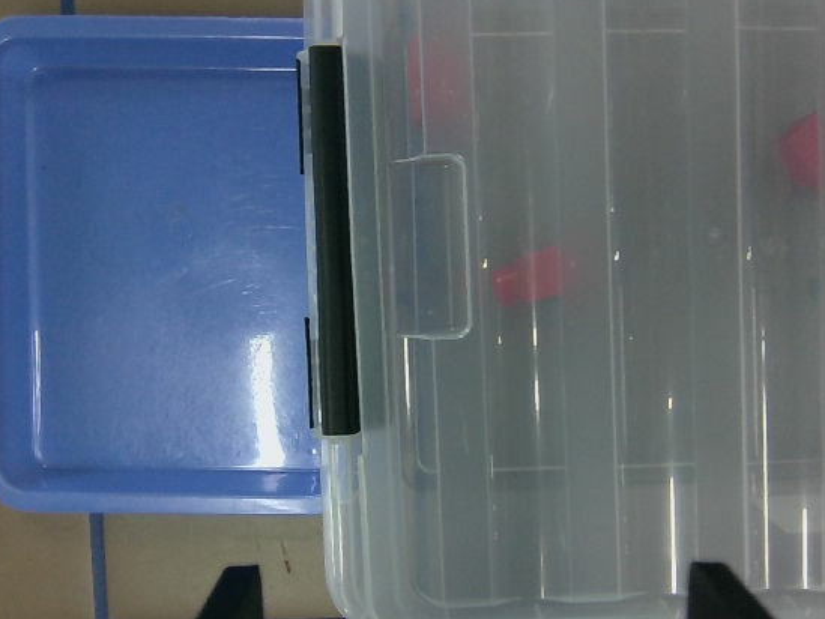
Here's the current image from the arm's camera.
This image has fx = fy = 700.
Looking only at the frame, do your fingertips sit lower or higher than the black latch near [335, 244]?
Lower
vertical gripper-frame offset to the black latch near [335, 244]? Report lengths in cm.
Up 7.6 centimeters
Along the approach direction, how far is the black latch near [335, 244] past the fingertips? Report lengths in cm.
16.5 centimeters
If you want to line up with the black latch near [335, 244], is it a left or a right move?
Left
